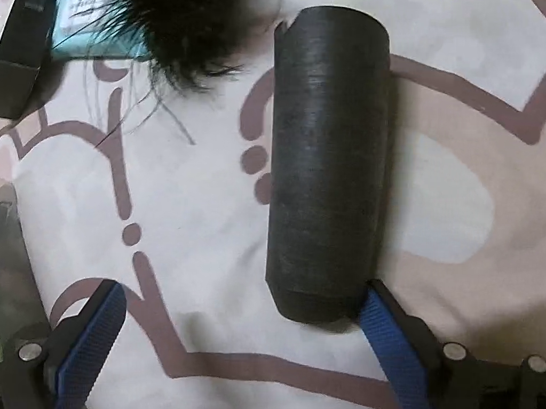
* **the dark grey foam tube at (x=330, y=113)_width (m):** 0.038
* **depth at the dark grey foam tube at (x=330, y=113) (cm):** 9.6
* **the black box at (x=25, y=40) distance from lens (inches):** 8.6
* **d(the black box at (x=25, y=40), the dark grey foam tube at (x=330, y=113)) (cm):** 26.9
